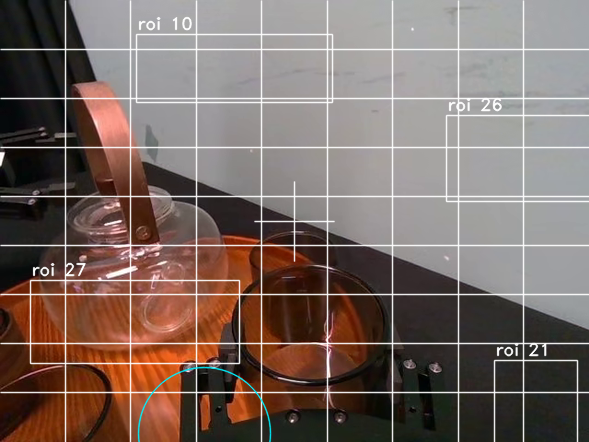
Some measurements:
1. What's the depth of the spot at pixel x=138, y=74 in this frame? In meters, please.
0.718
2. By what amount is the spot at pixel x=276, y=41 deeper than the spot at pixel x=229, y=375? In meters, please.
0.269
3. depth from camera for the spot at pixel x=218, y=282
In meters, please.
0.308
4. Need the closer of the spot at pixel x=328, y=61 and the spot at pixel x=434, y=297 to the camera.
spot at pixel x=434, y=297
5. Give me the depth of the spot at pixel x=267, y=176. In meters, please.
0.523
